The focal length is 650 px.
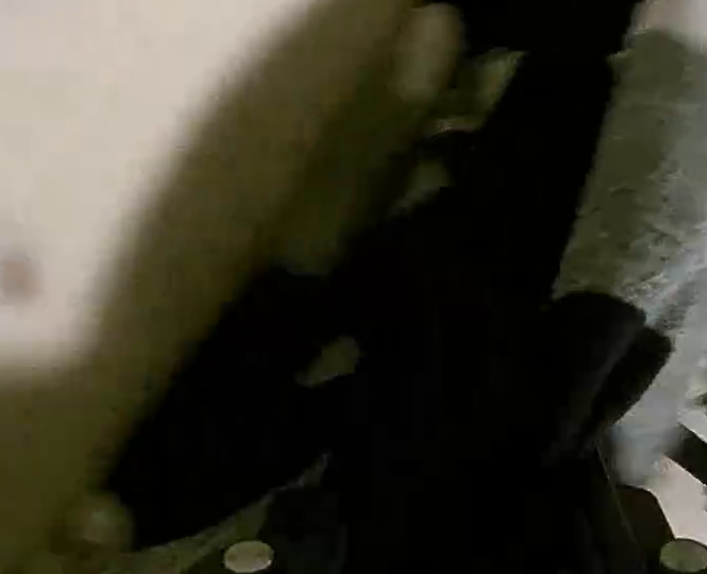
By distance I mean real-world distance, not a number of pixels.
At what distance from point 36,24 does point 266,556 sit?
3.75 inches

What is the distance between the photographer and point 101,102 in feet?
0.378

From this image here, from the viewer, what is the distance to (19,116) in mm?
102

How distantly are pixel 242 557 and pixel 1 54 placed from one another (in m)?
0.090

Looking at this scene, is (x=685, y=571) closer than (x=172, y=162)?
Yes

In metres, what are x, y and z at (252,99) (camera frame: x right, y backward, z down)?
(-0.024, -0.145, -0.043)

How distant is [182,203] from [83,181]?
0.99 inches

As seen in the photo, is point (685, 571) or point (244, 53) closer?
point (685, 571)

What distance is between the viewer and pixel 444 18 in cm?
18.3

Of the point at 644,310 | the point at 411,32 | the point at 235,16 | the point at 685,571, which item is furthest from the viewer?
the point at 411,32

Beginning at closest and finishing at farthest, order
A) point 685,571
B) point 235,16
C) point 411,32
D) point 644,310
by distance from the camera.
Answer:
point 685,571, point 644,310, point 235,16, point 411,32

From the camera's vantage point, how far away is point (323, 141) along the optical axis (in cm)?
16.7

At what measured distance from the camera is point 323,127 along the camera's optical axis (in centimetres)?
16.6

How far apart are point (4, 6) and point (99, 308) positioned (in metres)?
0.061

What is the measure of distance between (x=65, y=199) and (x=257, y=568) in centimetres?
7.5

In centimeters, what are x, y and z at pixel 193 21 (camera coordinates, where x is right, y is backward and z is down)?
(-3.5, -12.7, -5.5)

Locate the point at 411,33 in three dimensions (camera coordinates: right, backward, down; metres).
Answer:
(0.016, -0.182, -0.075)

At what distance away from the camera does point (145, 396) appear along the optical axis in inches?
5.43

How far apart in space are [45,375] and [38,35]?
6.3cm

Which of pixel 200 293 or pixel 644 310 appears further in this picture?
pixel 200 293

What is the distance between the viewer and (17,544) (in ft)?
0.379

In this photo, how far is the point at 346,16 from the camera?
0.164 m

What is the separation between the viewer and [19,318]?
0.365 feet
